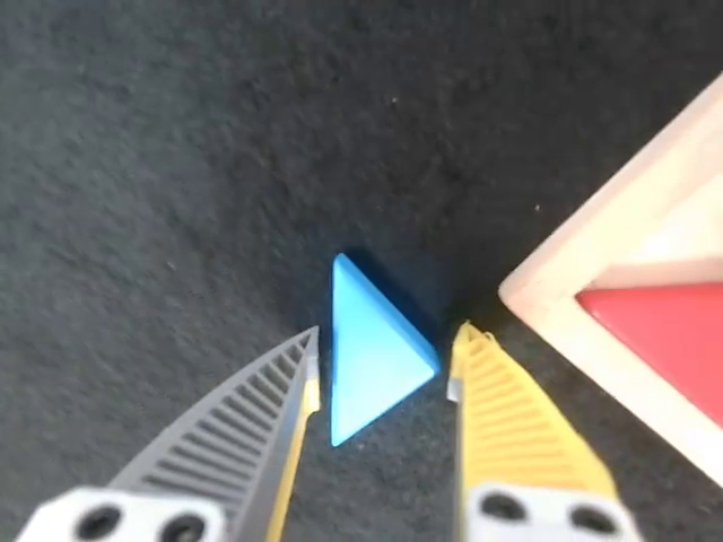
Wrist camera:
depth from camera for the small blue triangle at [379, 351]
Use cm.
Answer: about 10.4 cm
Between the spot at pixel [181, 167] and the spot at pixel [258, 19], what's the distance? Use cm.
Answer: about 3.2 cm
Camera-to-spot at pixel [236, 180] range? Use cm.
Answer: about 10.4 cm
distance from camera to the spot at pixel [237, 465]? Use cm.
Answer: about 8.3 cm
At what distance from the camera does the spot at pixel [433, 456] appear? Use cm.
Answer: about 12.1 cm
